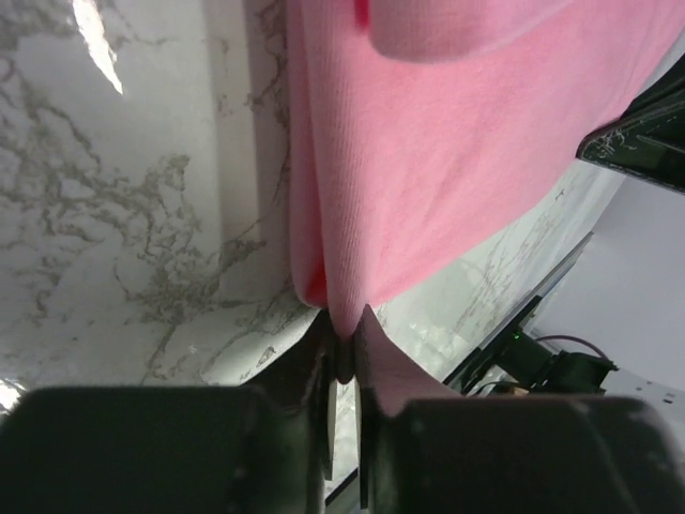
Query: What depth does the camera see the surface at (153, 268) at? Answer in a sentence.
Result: Seen from the camera, the surface at (153, 268) lies at a depth of 8.7 cm.
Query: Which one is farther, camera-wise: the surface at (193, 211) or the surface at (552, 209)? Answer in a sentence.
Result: Looking at the surface at (193, 211) and the surface at (552, 209), the one further back is the surface at (552, 209).
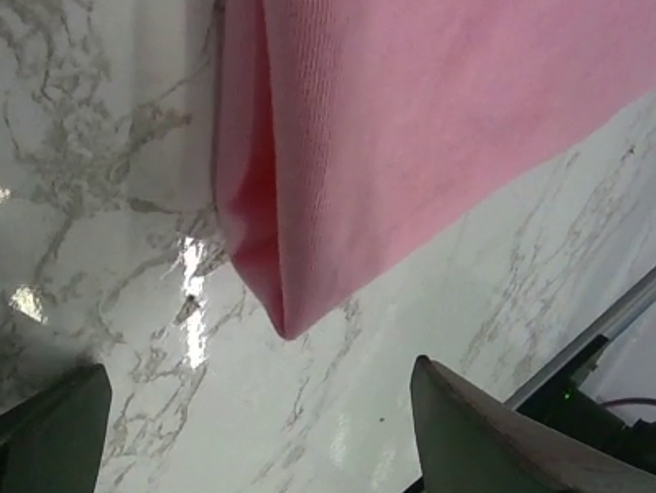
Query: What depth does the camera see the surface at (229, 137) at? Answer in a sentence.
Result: Seen from the camera, the surface at (229, 137) lies at a depth of 12.9 cm.
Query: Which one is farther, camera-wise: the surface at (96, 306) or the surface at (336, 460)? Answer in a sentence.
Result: Looking at the surface at (96, 306) and the surface at (336, 460), the one further back is the surface at (336, 460).
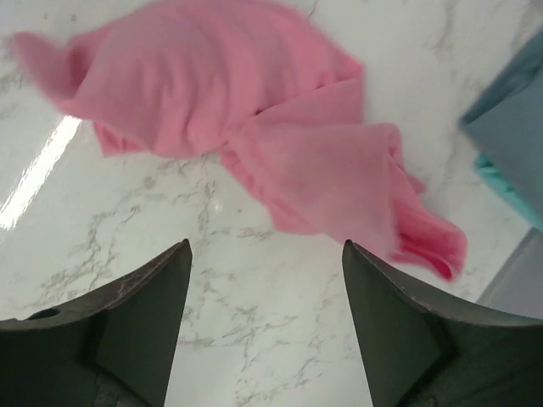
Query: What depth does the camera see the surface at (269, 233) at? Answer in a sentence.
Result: Seen from the camera, the surface at (269, 233) lies at a depth of 37.1 cm.
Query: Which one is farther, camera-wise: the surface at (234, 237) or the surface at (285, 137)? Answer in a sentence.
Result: Looking at the surface at (234, 237) and the surface at (285, 137), the one further back is the surface at (234, 237).
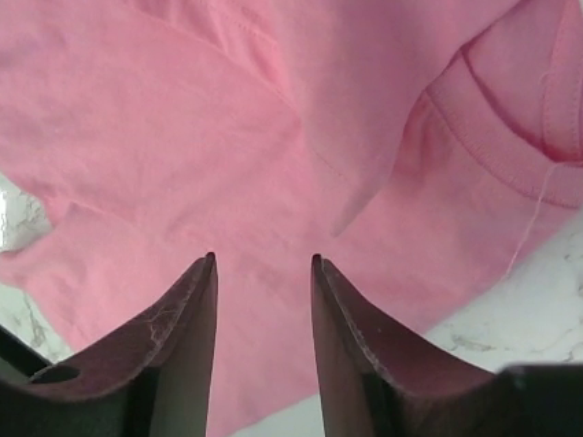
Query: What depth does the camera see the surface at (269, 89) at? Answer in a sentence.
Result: Seen from the camera, the surface at (269, 89) lies at a depth of 22.3 cm.
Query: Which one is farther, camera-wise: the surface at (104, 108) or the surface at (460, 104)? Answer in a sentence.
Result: Looking at the surface at (104, 108) and the surface at (460, 104), the one further back is the surface at (104, 108).
